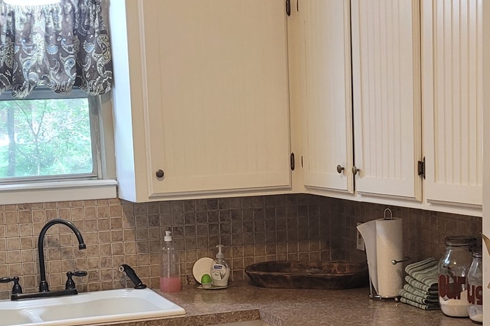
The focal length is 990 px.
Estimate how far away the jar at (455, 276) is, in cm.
331.7
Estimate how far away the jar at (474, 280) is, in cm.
316.8
